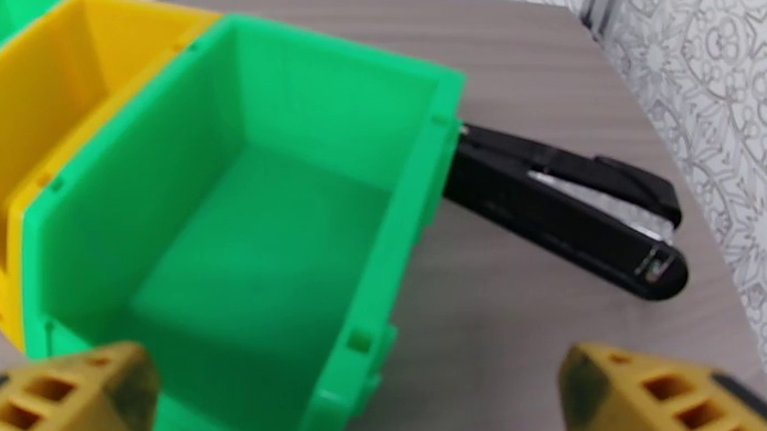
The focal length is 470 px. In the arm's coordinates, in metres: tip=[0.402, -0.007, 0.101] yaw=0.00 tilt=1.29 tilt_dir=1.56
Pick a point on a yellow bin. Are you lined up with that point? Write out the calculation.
Yellow bin: at (37, 96)
Going straight down, the gripper lands at: (370, 398)
Error right in the image ≈ -0.197 m
Error up in the image ≈ 0.151 m
Image right, in the arm's axes = (cos(yaw), sin(yaw)) = (cos(0.00), sin(0.00)) = (1.000, 0.000)
Image up, in the arm's axes = (-sin(yaw), cos(yaw)) = (0.000, 1.000)
Move = error right × image right + error up × image up = -0.197 × (1.000, 0.000) + 0.151 × (0.000, 1.000) = (-0.197, 0.151) m
Target = tip + move = (0.402, -0.007) + (-0.197, 0.151) = (0.205, 0.144) m
Distance to move = √((-0.197)² + 0.151²) = 0.248 m
Lined up (within 0.02 m)? 0.248 ≥ 0.02, so no
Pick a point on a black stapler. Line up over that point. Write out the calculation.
Black stapler: at (574, 214)
Going straight down, the gripper lands at: (370, 398)
Error right in the image ≈ 0.102 m
Error up in the image ≈ 0.097 m
Image right, in the arm's axes = (cos(yaw), sin(yaw)) = (cos(0.00), sin(0.00)) = (1.000, 0.000)
Image up, in the arm's axes = (-sin(yaw), cos(yaw)) = (0.000, 1.000)
Move = error right × image right + error up × image up = 0.102 × (1.000, 0.000) + 0.097 × (0.000, 1.000) = (0.102, 0.097) m
Target = tip + move = (0.402, -0.007) + (0.102, 0.097) = (0.504, 0.090) m
Distance to move = √(0.102² + 0.097²) = 0.141 m
Lined up already (within 0.02 m)? 0.141 ≥ 0.02, so no
